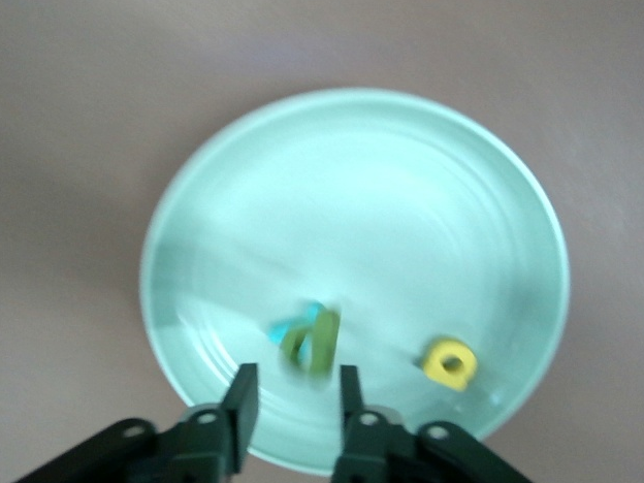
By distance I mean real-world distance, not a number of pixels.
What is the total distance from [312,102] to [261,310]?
0.11 metres

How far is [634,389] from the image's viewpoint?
0.745ft

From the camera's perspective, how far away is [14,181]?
0.20 metres

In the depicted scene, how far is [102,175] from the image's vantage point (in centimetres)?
19.5

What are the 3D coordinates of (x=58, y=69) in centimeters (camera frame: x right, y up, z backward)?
(-12.0, 7.8, -18.1)

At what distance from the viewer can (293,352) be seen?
211 mm

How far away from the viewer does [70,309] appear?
217 millimetres

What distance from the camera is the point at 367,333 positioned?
21.3cm

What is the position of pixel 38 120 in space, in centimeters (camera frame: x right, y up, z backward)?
(-13.3, 5.7, -18.8)

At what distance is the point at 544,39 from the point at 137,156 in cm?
19.4

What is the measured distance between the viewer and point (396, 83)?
0.593 feet

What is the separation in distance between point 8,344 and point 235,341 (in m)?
0.13

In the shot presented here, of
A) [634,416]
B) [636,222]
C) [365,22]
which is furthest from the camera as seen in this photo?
[634,416]

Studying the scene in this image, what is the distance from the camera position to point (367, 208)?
0.631 feet

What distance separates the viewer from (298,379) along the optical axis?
0.22 m

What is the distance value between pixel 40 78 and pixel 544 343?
26.8cm

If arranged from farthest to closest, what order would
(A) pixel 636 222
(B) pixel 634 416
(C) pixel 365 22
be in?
(B) pixel 634 416 → (A) pixel 636 222 → (C) pixel 365 22

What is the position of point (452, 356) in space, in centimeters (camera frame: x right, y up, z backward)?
(7.1, -6.2, -21.4)

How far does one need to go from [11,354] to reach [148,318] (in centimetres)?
10.5

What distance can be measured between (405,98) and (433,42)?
0.04 metres

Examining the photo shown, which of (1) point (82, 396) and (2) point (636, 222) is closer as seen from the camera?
(2) point (636, 222)

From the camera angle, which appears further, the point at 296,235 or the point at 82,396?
the point at 82,396

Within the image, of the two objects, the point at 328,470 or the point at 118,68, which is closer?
the point at 118,68
